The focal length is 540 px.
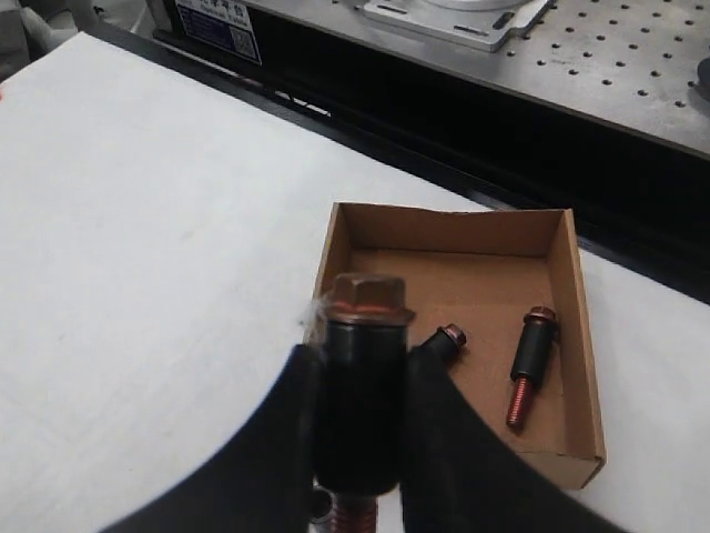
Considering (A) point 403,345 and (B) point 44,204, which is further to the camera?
(B) point 44,204

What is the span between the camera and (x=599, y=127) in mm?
371

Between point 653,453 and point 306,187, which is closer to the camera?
point 653,453

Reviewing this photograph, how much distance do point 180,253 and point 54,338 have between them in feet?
0.323

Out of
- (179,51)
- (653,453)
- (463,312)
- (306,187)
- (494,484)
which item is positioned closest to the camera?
(494,484)

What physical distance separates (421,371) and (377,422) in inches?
0.52

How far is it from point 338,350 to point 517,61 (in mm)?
364

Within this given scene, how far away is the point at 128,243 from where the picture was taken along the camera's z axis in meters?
0.415

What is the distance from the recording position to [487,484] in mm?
67

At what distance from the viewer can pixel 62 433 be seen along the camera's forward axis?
1.067 feet

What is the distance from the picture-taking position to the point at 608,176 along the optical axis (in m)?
0.393

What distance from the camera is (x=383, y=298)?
10.5cm

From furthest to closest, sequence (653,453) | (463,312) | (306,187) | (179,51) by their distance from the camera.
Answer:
(179,51)
(306,187)
(463,312)
(653,453)

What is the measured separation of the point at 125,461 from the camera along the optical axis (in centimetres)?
31.0

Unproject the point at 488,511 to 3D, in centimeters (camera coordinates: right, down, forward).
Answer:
(1.4, 3.1, 6.2)

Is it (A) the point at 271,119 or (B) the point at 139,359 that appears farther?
(A) the point at 271,119

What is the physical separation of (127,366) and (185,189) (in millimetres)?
157

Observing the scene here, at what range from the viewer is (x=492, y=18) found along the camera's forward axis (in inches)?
16.93

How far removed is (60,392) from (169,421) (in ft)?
0.261

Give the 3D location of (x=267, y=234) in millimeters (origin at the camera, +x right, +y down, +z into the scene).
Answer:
(-71, -5, 404)

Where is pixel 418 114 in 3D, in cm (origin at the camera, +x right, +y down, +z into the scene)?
(4.9, -10.8, 46.2)

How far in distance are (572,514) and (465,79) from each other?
0.385 metres

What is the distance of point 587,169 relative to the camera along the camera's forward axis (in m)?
0.398
